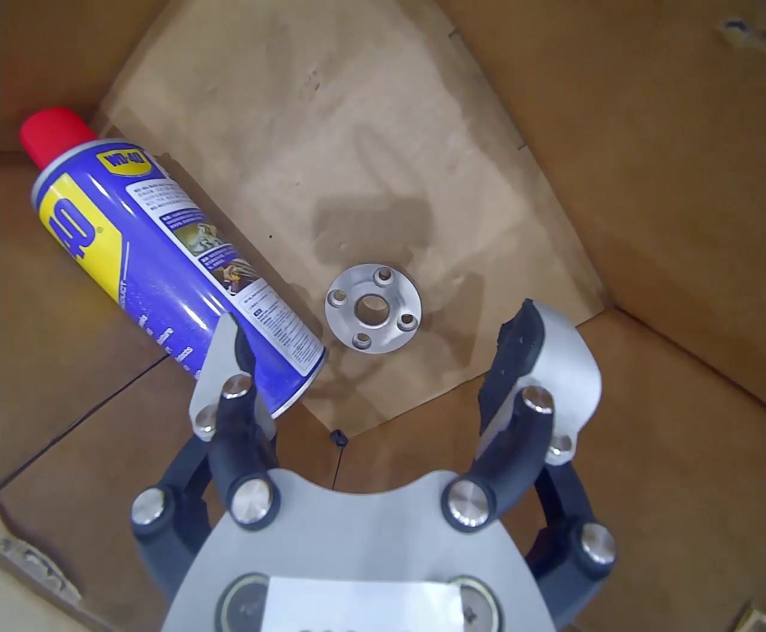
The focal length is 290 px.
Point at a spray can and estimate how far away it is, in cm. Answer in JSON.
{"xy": [105, 198], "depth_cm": 12.4}
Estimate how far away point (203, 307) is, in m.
0.135
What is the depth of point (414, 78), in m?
0.139
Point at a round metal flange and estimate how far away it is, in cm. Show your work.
Position in the image: (373, 310)
Endpoints: (325, 308), (421, 308)
Span in the image = 421 - 325 = 96 px
True span: about 5.6 cm
Depth = focal length * true span / span in the image = 290 * 5.6 / 96 = 16.9 cm
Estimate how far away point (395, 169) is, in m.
0.157
